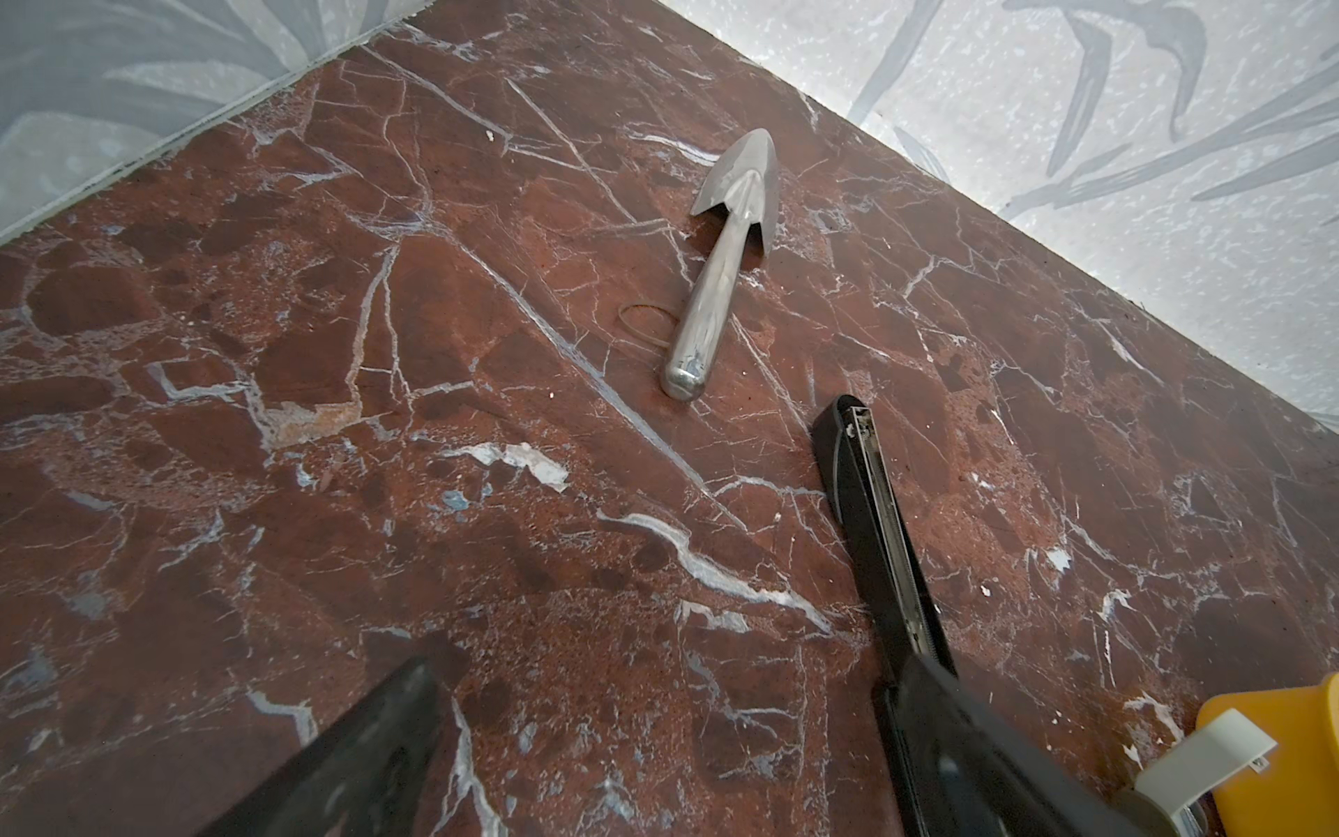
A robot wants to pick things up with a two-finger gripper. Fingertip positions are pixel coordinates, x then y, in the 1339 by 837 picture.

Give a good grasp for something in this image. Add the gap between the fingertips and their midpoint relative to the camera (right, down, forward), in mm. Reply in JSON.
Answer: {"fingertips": [[690, 247], [752, 265]], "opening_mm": 46, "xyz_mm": [37, -101, 318]}

